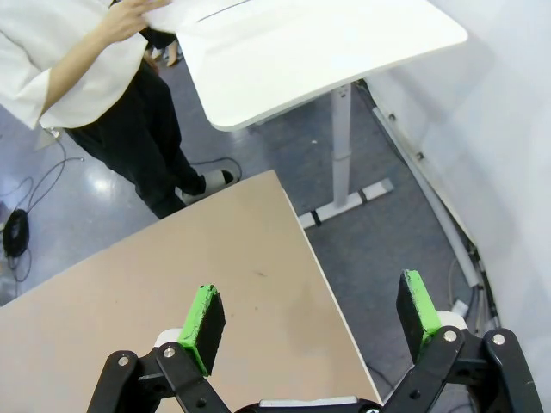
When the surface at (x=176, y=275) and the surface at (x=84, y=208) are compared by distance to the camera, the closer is the surface at (x=176, y=275).
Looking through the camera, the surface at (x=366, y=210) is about 1.4 m away.
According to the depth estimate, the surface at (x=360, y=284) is 1.2 m from the camera.
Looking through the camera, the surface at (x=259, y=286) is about 0.4 m away.
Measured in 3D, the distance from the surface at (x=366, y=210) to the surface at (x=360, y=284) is 0.3 m.
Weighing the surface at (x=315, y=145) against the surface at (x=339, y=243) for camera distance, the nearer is the surface at (x=339, y=243).
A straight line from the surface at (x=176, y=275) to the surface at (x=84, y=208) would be 1.6 m long.
